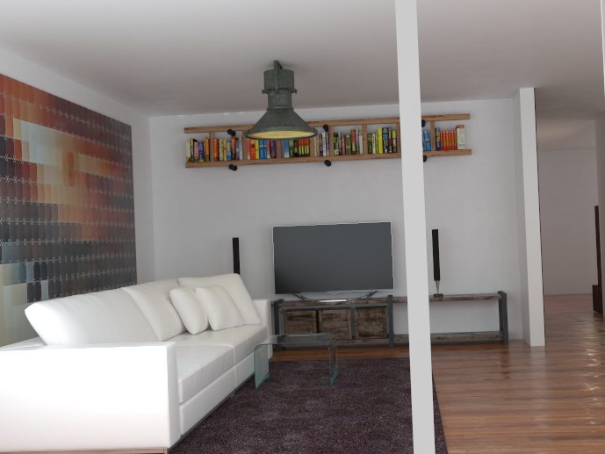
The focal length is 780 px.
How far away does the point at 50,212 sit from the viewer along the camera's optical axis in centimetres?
606

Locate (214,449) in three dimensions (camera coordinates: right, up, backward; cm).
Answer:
(-47, -119, -420)

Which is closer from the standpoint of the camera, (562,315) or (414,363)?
(414,363)

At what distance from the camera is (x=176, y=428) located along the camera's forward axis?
4186mm

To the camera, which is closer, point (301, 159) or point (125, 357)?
point (125, 357)

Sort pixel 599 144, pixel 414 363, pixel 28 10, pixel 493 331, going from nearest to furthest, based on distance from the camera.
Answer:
pixel 414 363 < pixel 28 10 < pixel 493 331 < pixel 599 144

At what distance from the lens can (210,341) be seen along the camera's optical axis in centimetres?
573

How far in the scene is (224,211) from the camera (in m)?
8.37

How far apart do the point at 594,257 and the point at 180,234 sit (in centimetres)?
795

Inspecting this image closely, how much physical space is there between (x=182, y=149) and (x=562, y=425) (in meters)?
5.32

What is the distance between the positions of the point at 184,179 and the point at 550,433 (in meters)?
5.25

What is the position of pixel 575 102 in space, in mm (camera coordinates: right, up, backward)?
(2986, 1366, -8338)

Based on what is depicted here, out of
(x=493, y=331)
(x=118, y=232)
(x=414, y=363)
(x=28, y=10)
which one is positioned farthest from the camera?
(x=493, y=331)

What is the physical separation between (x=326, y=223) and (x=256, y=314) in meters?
1.77

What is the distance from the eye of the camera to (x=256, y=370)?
232 inches

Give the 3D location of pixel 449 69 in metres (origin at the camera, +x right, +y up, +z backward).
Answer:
(1.24, 1.33, -6.52)

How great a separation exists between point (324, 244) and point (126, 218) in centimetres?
198

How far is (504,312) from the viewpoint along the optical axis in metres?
7.59

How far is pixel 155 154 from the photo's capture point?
27.8 ft

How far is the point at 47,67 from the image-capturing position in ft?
19.9

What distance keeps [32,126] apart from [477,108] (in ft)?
14.4

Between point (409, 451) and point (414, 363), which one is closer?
point (414, 363)

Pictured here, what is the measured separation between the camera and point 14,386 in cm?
417
